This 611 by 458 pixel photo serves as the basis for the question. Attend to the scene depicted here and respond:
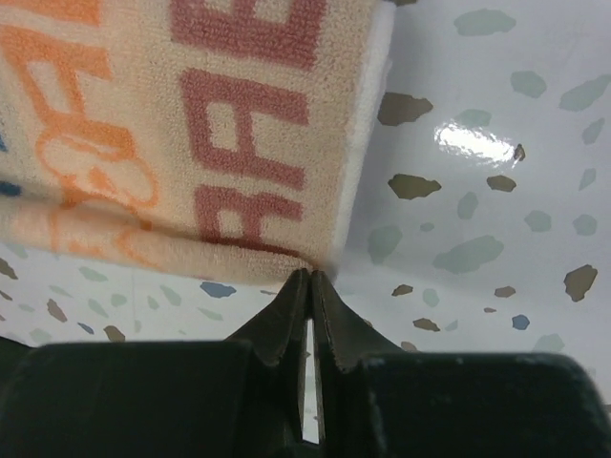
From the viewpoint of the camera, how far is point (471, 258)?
15.8 centimetres

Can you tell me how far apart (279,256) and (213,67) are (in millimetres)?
74

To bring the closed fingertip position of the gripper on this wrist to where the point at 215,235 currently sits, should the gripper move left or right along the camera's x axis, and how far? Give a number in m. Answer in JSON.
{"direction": "left", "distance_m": 0.039}

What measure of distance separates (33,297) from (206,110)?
20.0cm

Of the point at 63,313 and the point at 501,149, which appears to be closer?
the point at 501,149

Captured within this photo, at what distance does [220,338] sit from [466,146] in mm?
169

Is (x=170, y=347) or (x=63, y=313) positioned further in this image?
(x=63, y=313)

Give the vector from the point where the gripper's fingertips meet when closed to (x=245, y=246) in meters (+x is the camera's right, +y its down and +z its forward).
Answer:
(-0.027, -0.013, 0.007)

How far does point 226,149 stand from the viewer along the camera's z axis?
13.0 centimetres

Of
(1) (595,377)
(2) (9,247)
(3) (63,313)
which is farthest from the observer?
(3) (63,313)

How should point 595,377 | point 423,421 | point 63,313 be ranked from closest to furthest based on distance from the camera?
point 423,421, point 595,377, point 63,313

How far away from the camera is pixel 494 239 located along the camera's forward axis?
15.1 cm

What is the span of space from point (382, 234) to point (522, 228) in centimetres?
5.4

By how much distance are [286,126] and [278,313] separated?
2.35 inches

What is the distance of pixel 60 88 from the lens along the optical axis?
129 mm

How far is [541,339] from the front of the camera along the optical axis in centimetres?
17.5

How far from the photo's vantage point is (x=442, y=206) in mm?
147

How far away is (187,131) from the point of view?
12.8 centimetres

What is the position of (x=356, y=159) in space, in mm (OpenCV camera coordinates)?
(14, -25, 123)

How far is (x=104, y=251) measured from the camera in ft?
0.536

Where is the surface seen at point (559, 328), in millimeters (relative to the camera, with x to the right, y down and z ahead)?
(113, 43, 169)

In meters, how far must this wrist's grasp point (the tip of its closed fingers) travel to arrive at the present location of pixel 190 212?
0.055

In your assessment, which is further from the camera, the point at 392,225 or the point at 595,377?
the point at 595,377

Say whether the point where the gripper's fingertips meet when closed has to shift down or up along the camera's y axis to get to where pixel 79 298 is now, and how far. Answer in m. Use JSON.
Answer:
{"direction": "down", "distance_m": 0.021}

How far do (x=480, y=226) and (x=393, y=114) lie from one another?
58 millimetres

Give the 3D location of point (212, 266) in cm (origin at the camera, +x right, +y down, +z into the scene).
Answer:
(-4.2, 1.3, 15.8)

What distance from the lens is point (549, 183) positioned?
0.134 m
